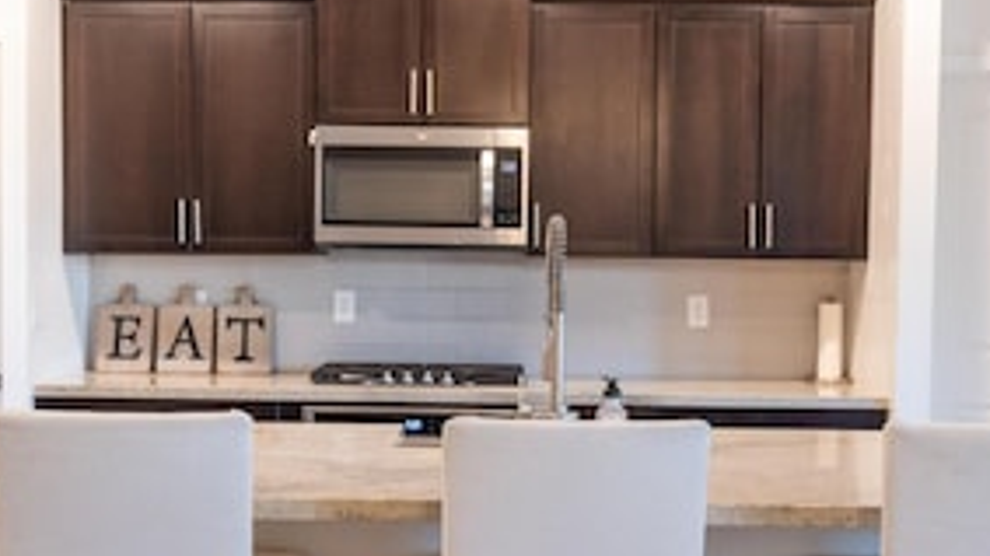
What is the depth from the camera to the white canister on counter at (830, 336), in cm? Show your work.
Opposite edges: (830, 298), (830, 385)
True size across the view ≈ 31.5 cm
Apparent size = 385 - 298 = 87 px
Focal length ≈ 1310 px
Depth = focal length × true size / apparent size = 1310 × 31.5 / 87 = 474.3 cm
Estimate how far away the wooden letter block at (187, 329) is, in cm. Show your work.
Opposite edges: (185, 284), (185, 374)
True size across the view ≈ 32.8 cm
Apparent size = 374 - 284 = 90 px
Depth = focal length × true size / apparent size = 1310 × 32.8 / 90 = 477.4 cm
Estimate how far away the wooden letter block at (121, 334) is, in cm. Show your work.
Opposite edges: (124, 283), (124, 374)
True size across the view ≈ 33.3 cm
Apparent size = 374 - 283 = 91 px
Depth = focal length × true size / apparent size = 1310 × 33.3 / 91 = 479.4 cm
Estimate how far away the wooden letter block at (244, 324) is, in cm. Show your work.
Opposite edges: (244, 285), (244, 374)
True size across the view ≈ 32.5 cm
Apparent size = 374 - 285 = 89 px
Depth = focal length × true size / apparent size = 1310 × 32.5 / 89 = 478.4 cm
